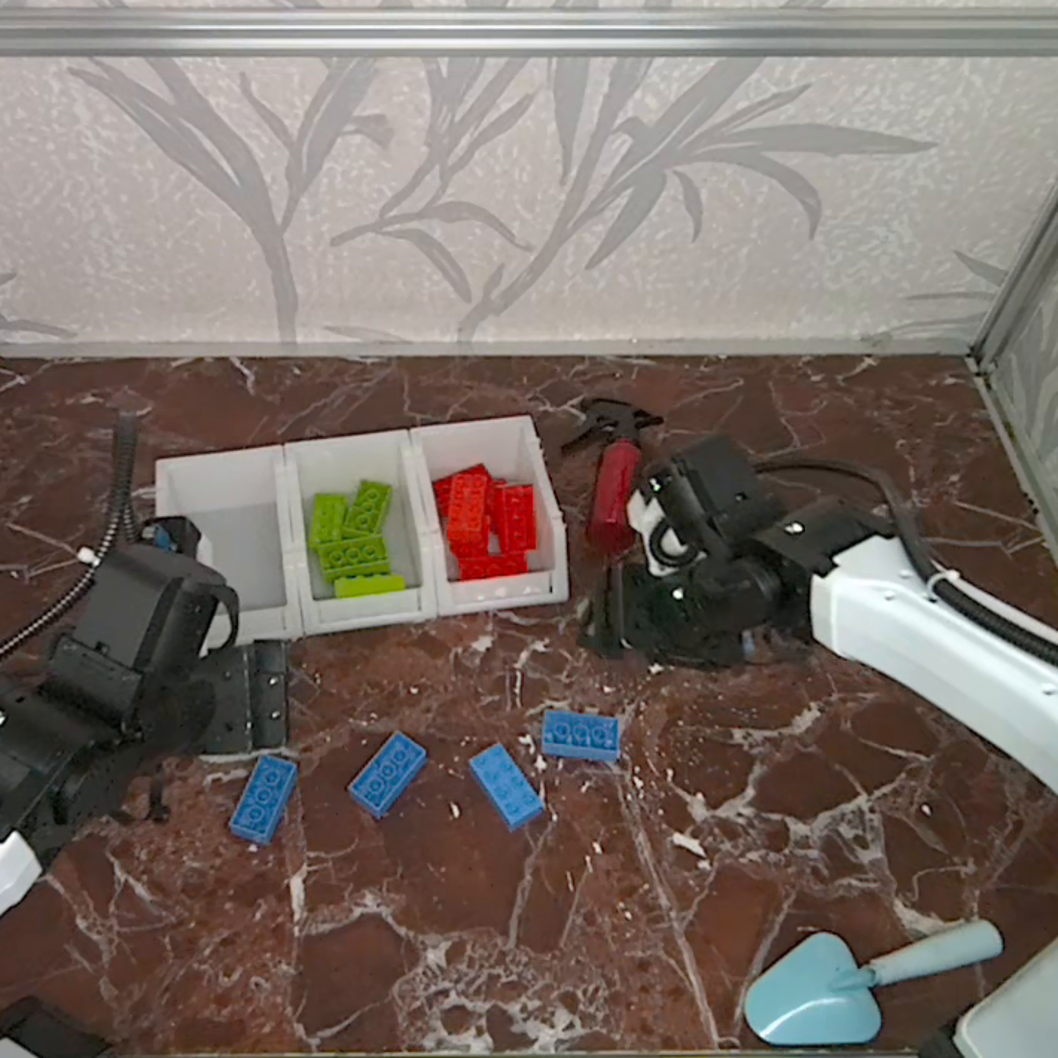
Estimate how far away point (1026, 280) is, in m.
1.17
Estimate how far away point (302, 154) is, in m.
1.08
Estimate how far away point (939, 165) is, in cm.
109.9
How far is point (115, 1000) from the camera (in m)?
0.81
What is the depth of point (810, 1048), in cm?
79.0
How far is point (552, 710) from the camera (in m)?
0.96
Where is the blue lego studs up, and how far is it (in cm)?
(511, 793), 89.3 cm
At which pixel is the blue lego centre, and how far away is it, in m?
(384, 778), 0.896 m
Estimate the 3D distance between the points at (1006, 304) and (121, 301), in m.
0.98
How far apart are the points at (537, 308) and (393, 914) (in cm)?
66.4
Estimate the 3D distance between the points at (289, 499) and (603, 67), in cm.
49.4
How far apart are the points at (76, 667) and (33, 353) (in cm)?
77.0
